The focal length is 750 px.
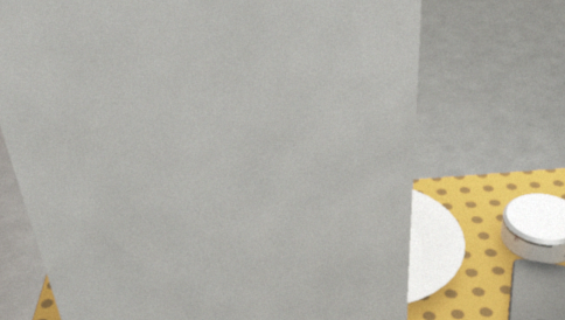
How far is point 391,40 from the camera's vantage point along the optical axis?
0.340 meters

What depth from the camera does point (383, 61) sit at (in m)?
0.344

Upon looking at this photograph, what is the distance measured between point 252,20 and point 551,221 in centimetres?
60.2

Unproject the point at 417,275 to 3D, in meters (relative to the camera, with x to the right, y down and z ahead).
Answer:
(0.142, 0.121, 0.797)

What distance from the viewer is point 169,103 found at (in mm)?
316

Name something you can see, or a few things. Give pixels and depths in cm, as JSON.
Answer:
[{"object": "can", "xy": [542, 229], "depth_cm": 80.6}]

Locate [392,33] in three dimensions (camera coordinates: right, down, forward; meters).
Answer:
(0.050, -0.057, 0.338)

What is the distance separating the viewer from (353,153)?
367mm

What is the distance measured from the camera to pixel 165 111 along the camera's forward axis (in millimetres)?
317

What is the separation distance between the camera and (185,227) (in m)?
0.353

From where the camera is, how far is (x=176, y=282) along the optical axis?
1.212 ft

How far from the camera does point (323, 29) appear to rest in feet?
1.064
